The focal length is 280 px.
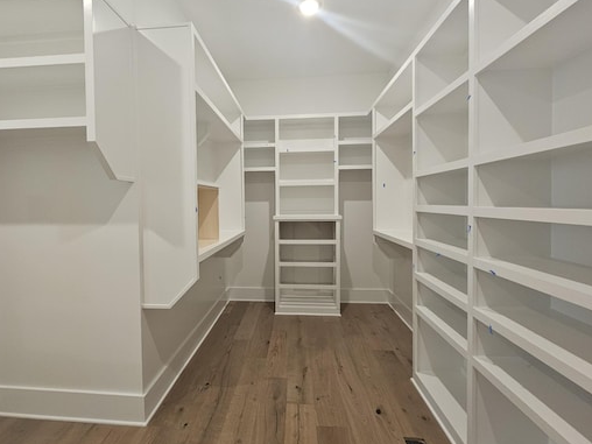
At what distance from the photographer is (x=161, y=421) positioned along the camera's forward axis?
1.44m

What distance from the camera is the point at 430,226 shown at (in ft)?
5.87

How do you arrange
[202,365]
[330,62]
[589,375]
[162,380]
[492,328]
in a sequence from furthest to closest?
[330,62]
[202,365]
[162,380]
[492,328]
[589,375]

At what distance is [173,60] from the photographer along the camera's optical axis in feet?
4.27

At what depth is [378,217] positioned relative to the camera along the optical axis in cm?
285

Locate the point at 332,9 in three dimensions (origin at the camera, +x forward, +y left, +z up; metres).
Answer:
(2.04, -0.26, 1.58)

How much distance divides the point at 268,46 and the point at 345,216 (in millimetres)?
1889

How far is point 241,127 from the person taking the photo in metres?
2.75

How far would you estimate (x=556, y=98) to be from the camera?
46.6 inches

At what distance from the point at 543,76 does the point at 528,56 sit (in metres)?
0.15

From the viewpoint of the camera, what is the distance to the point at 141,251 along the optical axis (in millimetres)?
1363

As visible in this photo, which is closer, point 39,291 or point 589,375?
point 589,375

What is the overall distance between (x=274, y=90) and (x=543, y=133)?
8.27ft

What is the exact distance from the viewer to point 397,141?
2801 mm

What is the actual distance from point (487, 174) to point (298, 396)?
4.94 feet

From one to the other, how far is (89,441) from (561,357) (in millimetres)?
1897

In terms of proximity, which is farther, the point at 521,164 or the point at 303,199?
the point at 303,199

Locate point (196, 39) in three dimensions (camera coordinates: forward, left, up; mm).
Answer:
(1391, 537, 977)

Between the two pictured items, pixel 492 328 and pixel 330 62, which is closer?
pixel 492 328

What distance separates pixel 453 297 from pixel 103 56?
6.24 feet

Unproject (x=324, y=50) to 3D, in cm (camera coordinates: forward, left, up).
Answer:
(258, -25, 161)

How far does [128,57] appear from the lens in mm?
1263

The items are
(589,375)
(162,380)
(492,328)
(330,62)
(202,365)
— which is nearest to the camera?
(589,375)
